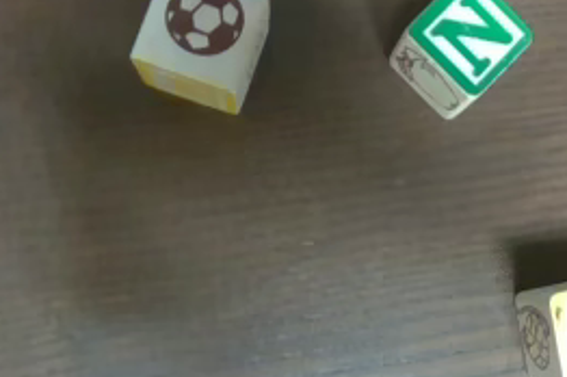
Can you estimate how wide the cube at (x=466, y=37) actually is?
3.9 centimeters

Guess how far the cube at (x=466, y=37) is from the lens.
20.7 centimeters

